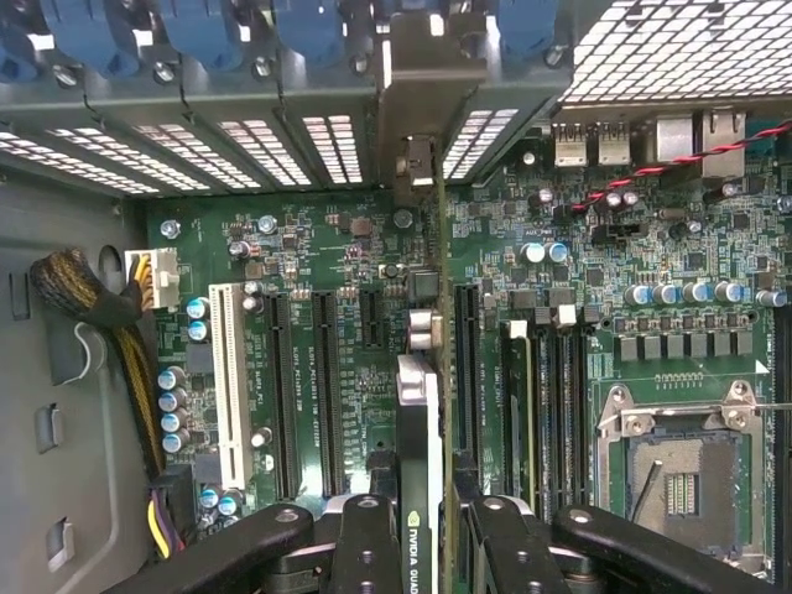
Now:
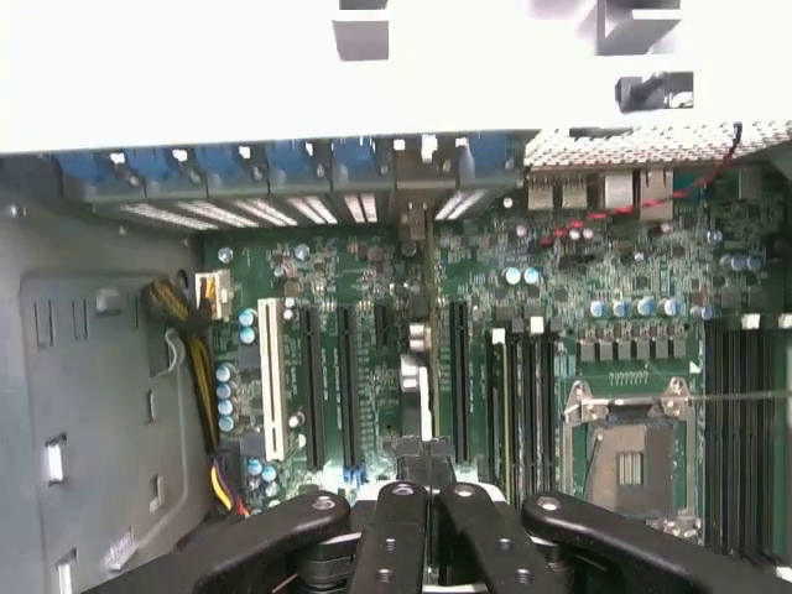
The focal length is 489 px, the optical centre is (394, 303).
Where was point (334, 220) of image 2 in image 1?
[306, 179]
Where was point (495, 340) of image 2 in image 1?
[514, 334]
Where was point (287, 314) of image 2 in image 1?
[248, 303]
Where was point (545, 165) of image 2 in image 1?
[582, 100]
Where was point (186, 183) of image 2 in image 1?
[52, 88]
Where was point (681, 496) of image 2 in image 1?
[745, 529]
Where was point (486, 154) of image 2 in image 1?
[523, 35]
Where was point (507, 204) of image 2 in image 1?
[528, 161]
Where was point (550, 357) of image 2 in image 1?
[582, 354]
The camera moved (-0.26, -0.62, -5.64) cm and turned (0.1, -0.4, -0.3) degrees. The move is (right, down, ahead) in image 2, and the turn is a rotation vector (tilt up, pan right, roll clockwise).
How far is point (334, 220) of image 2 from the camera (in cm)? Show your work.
In image 1: (306, 179)
Lens distortion: small
With the camera's turn undone = (306, 179) rotated by (-0.1, 0.4, 0.3) degrees = (310, 180)
Parallax in y = 180 - 220 = -40 px
Pixels from centre = 180 - 303 = -123 px
Depth = (focal length * move down - pixels from centre * move ahead) / parallax = (489 * (-0.62) - (-123) * (-5.64)) / (-40) = (-303.18 - 693.72) / (-40) = -996.9 / (-40) = 24.9 cm
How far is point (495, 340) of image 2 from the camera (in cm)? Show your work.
In image 1: (514, 334)
Lens distortion: small
With the camera's turn undone = (514, 334) rotated by (-0.1, 0.4, 0.3) degrees = (517, 336)
Parallax in x = 517 - 495 = 22 px
Pixels from centre = 517 - 394 = 123 px
Depth = (focal length * move right - pixels from centre * move ahead) / parallax = (489 * (-0.26) - 123 * (-5.64)) / 22 = (-127.14 - (-693.72)) / 22 = 566.58 / 22 = 25.8 cm
